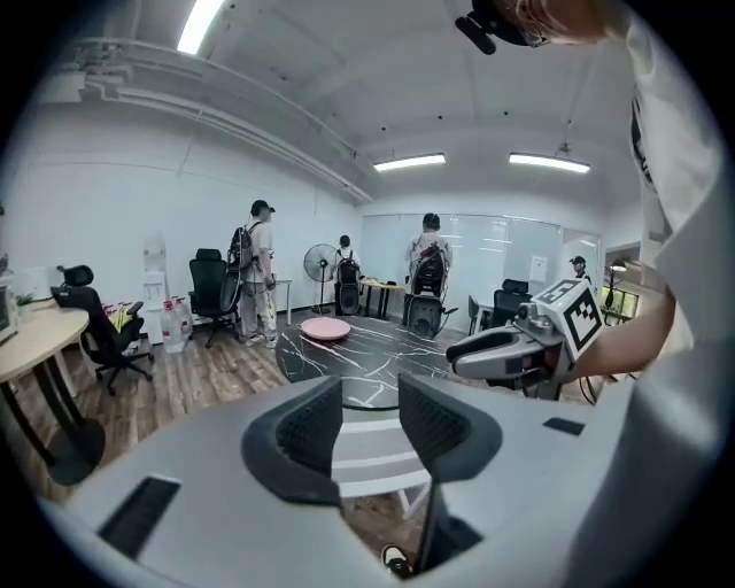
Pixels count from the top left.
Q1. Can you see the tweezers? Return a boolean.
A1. false

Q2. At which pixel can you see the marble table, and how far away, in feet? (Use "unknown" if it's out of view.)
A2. (x=380, y=356), 2.3 feet

